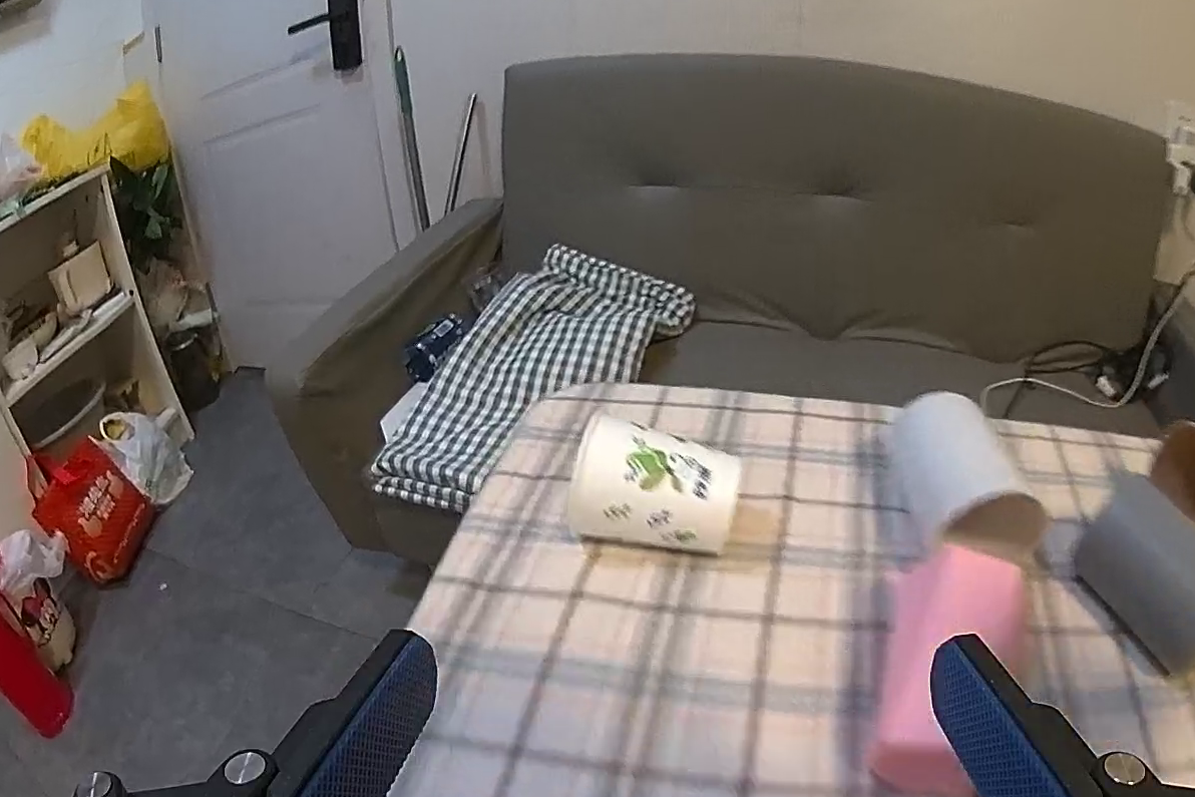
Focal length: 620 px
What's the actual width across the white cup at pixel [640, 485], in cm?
5.8 centimetres

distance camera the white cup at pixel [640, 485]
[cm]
30.6 centimetres

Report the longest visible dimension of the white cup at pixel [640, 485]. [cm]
8.2 centimetres

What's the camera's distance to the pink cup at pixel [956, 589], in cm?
24.1 centimetres

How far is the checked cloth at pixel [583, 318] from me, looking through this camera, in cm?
86.1 centimetres

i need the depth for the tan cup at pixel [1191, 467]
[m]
0.321 metres

